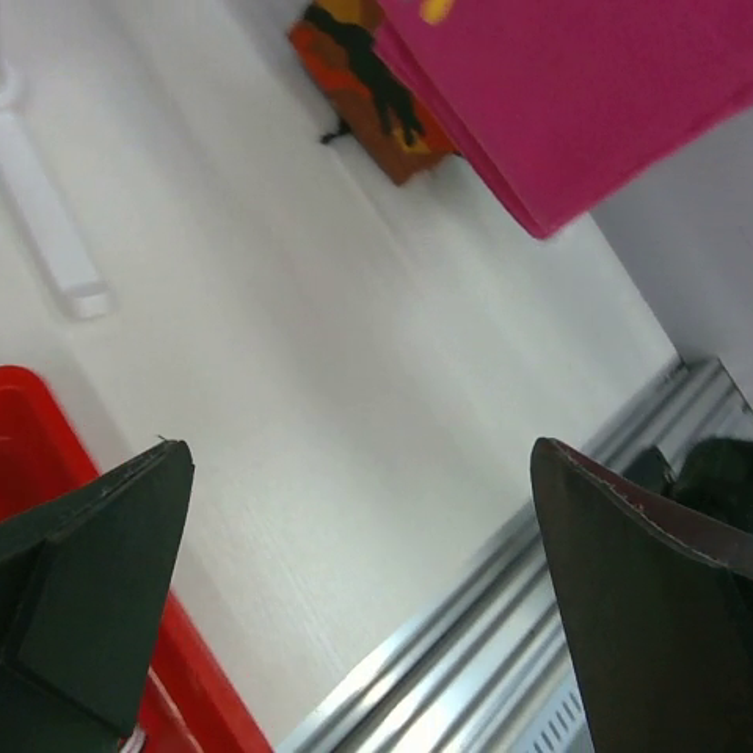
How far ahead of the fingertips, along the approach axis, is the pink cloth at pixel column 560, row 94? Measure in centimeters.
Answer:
31.3 centimeters
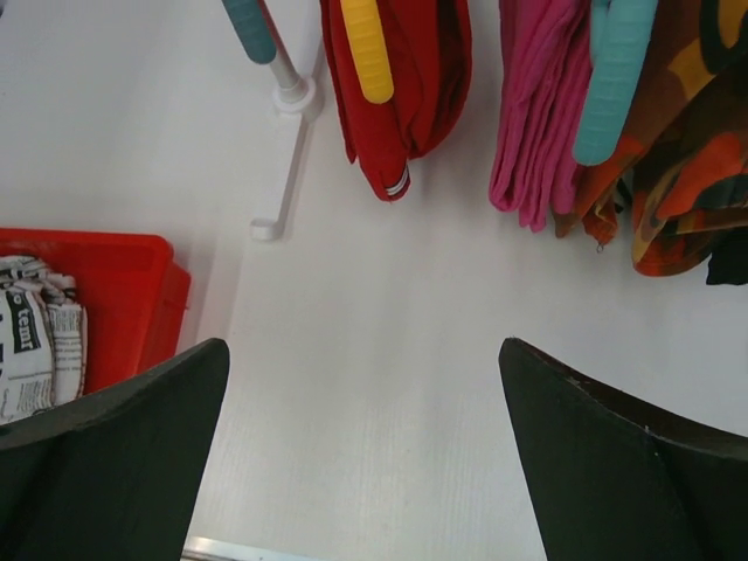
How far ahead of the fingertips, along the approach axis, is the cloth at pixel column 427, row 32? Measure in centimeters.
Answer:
19.6 centimeters
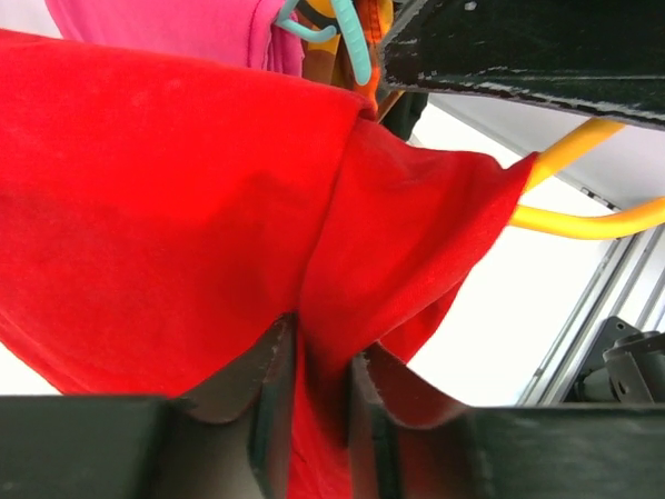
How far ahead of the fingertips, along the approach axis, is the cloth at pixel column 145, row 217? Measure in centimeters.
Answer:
2.7 centimeters
